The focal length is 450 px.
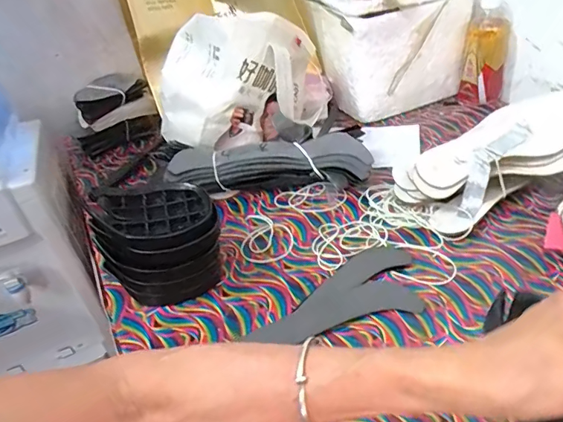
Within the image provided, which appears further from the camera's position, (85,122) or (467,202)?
(85,122)

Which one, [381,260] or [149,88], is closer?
[381,260]

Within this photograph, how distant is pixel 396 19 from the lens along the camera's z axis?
75.6 centimetres

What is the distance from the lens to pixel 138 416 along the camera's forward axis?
0.301 metres

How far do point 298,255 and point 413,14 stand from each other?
1.602 ft

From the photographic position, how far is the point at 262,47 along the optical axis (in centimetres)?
67.7

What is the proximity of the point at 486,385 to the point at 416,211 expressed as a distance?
39.4 cm

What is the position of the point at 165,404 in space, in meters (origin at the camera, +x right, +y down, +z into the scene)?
(-0.077, 0.129, 0.300)

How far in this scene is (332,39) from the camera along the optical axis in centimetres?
84.6

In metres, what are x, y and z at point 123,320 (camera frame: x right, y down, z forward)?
(-0.180, 0.125, 0.517)

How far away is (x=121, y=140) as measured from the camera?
2.950 ft

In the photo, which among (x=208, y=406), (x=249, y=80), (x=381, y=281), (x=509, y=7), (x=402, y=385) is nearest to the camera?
(x=402, y=385)

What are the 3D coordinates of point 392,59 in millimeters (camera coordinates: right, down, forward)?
(198, -270, 788)

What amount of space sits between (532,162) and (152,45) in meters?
0.704

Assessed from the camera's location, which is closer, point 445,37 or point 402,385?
point 402,385

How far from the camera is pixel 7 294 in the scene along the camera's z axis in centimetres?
69.3

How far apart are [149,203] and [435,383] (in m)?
0.381

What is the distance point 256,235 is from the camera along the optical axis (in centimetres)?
60.7

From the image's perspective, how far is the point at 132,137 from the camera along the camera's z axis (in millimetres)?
893

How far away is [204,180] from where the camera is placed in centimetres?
65.8

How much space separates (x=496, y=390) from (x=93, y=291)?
745 millimetres

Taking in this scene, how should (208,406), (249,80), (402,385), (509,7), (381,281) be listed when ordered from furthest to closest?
(509,7) > (249,80) > (381,281) > (208,406) > (402,385)

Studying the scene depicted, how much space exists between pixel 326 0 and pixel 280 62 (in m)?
0.256
